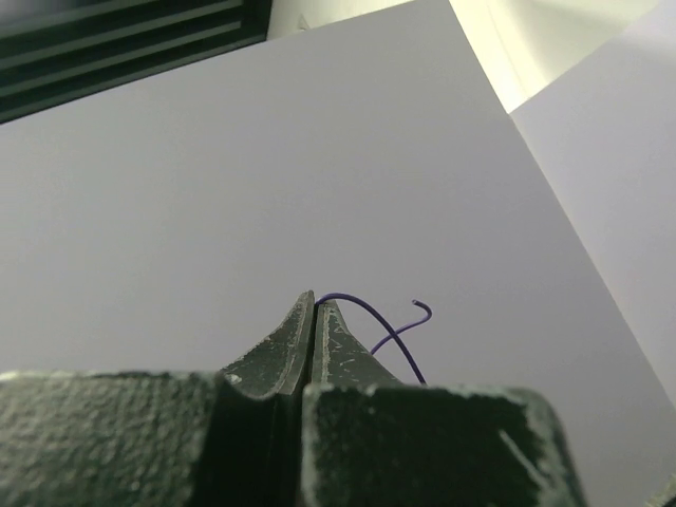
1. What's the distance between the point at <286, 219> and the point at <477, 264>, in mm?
402 millimetres
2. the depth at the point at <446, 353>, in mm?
797 millimetres or so.
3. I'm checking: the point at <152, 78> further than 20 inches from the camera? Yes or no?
Yes
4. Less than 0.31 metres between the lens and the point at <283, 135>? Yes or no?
No
